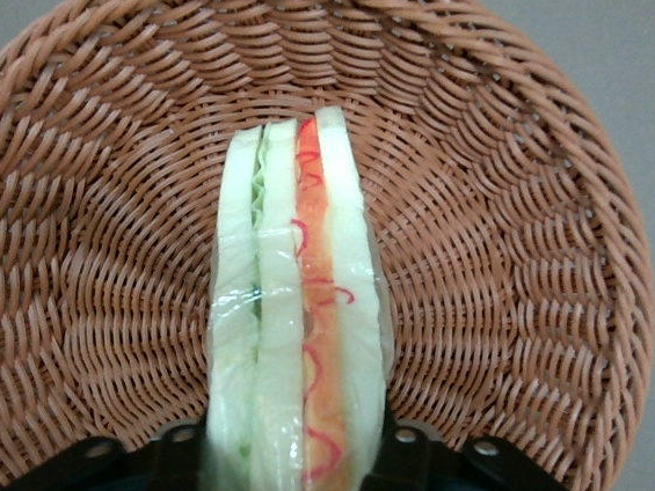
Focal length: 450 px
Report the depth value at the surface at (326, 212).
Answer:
14.2 cm
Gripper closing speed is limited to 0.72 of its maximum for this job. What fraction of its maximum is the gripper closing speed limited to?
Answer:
0.72 of maximum
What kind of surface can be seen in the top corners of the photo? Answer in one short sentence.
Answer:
It is a plain grey surface.
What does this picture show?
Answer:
A clear-wrapped sandwich with green and orange-red fillings is held between black gripper fingers over a round woven basket.
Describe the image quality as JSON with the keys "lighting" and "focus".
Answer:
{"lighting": "even and fairly soft, with small reflections on the clear wrapping", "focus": "slightly soft, but the main objects are clear"}
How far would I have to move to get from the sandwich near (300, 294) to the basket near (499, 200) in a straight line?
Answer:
11.4 cm
